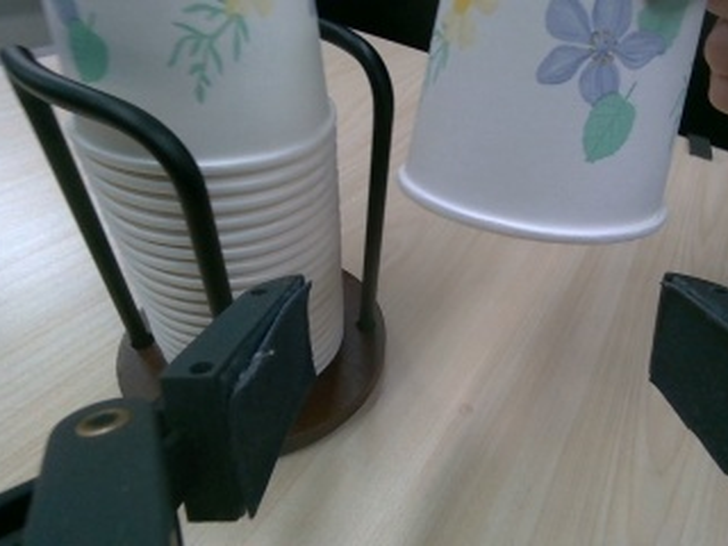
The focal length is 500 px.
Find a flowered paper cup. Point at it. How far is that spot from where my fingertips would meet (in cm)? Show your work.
Where the fingertips would meet: at (477, 306), depth: about 11.4 cm
Flowered paper cup: at (549, 110), depth: about 10.0 cm
Ahead = object depth - fingertip depth = 10.0 - 11.4 = -1.4 cm
Right of the fingertips: about 1.4 cm
Down from the fingertips: about -4.0 cm
Straight-line distance = sqrt(ahead^2 + right^2 + down^2) = sqrt((-1.4)^2 + 1.4^2 + (-4.0)^2) = 4.5 cm
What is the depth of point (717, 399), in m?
0.078
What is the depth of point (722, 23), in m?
0.165
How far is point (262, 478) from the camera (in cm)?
7.5
